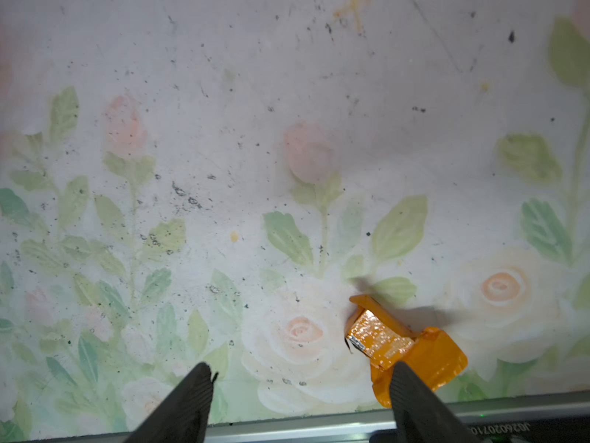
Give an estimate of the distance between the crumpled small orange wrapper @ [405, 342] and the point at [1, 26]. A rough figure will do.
41 cm.

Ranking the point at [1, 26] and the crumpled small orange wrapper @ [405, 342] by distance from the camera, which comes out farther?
The point at [1, 26].

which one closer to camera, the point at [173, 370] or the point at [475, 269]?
The point at [475, 269].

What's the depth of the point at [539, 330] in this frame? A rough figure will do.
17 cm.

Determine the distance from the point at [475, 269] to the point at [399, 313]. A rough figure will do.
6 cm.

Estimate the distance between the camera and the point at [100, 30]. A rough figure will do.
21 cm.

